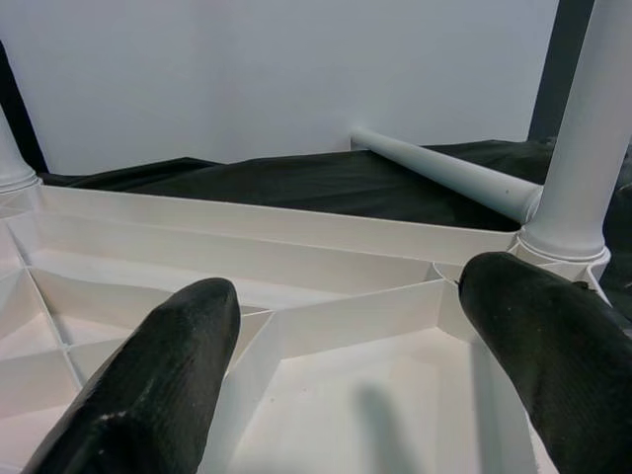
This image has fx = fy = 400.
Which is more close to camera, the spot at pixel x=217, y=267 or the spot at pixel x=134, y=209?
the spot at pixel x=217, y=267
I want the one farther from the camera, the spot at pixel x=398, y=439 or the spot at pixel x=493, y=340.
the spot at pixel x=398, y=439
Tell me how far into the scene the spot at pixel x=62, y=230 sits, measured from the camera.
around 333 mm
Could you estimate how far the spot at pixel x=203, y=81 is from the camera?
around 580 mm
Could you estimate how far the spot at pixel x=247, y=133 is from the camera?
around 626 mm
